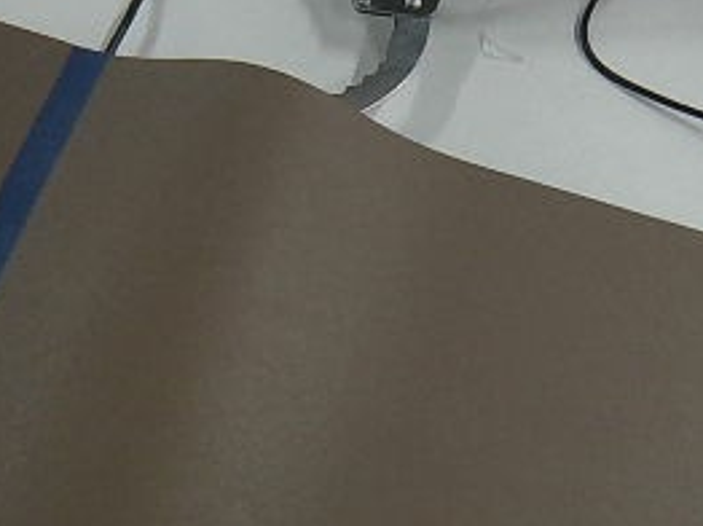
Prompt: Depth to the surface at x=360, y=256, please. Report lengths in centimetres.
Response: 31.9

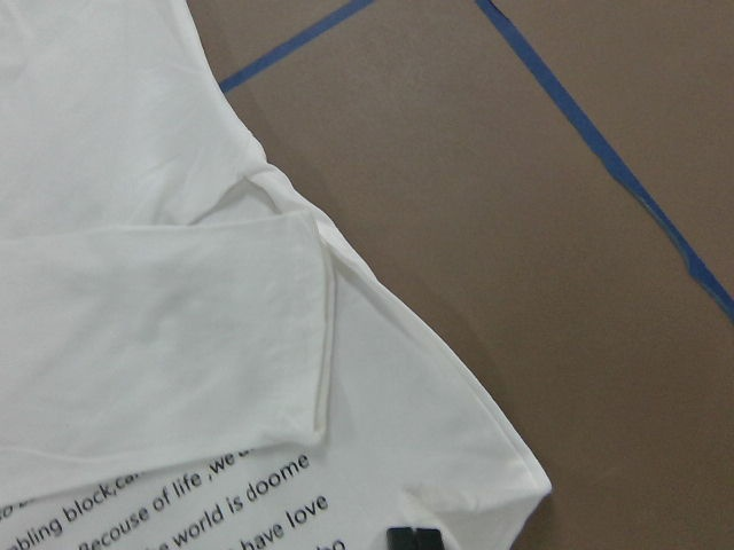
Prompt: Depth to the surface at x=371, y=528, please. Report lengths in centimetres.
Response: 26.7

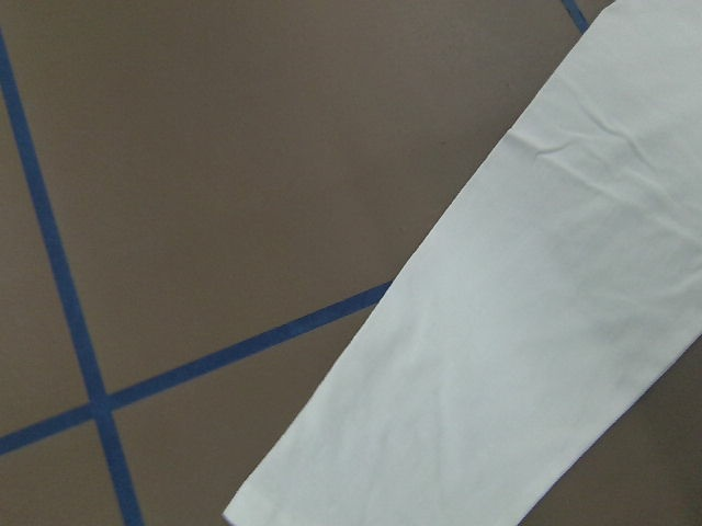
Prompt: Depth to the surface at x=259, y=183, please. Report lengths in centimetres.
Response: 33.5

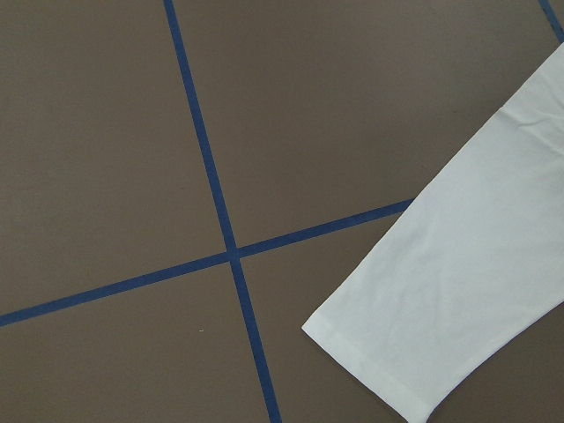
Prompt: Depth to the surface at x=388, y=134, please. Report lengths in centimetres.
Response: 41.7

